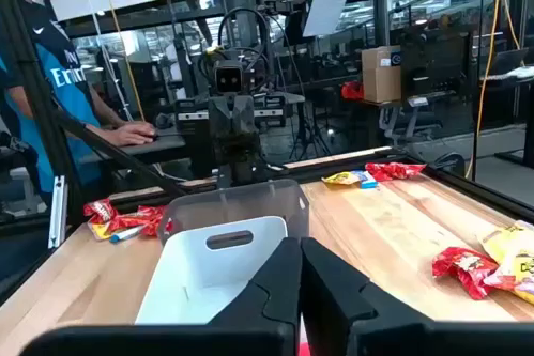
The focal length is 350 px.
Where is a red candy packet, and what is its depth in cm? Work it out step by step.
Location: (387, 171)
Endpoints: (369, 172), (422, 170)
Apparent span = √((422 - 369)² + (172 - 170)²) = 53 px
Actual span ≈ 10.4 cm
Distance = focal length × actual span / apparent span = 350 × 10.4 / 53 = 68.7 cm
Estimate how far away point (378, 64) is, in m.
2.320
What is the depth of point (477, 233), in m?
0.469
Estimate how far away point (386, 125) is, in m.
3.352
